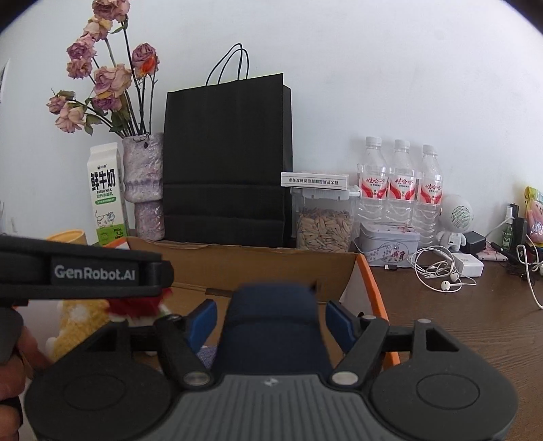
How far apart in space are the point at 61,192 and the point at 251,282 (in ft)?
2.953

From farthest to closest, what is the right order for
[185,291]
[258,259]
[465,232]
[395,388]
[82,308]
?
1. [465,232]
2. [185,291]
3. [258,259]
4. [82,308]
5. [395,388]

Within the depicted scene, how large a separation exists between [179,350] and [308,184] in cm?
32.7

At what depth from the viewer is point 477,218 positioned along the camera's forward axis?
0.452 meters

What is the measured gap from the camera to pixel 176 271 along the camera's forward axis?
1.089 ft

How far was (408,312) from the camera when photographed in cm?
27.9

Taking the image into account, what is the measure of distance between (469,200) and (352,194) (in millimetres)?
334

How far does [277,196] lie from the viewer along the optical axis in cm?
43.0

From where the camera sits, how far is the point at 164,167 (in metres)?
0.465

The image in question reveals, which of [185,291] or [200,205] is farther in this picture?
[200,205]

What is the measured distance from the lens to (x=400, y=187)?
43.7 cm

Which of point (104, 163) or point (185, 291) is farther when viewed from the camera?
point (104, 163)

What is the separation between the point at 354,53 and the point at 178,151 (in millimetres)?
427

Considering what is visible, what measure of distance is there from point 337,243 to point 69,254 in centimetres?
40.3

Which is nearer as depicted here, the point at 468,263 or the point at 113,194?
the point at 468,263

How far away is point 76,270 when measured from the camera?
0.084 m

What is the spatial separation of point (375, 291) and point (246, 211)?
0.308 metres

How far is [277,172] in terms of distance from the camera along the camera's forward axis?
0.416 metres

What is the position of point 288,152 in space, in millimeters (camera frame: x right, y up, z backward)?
(30, 165, -428)

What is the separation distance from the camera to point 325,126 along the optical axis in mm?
475

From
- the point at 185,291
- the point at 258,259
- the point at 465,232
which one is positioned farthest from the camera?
the point at 465,232

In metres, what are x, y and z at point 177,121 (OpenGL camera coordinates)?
(-0.187, 0.244, -0.431)

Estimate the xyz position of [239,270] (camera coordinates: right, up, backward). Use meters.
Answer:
(-0.041, -0.031, -0.310)
